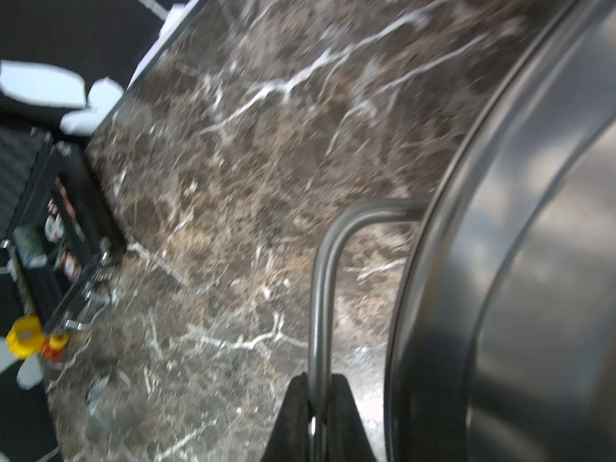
Query: Of pixel 262,242 and the pot handle @ 323,280, is the latter farther from the camera?
Result: no
Query: By how much does the camera's distance to pixel 143,380 exceed its distance to pixel 303,327? I need it in mm.
Result: 149 millimeters
Query: For my depth test, please say which of pixel 141,223 and pixel 210,305 is the farther object.
Result: pixel 141,223
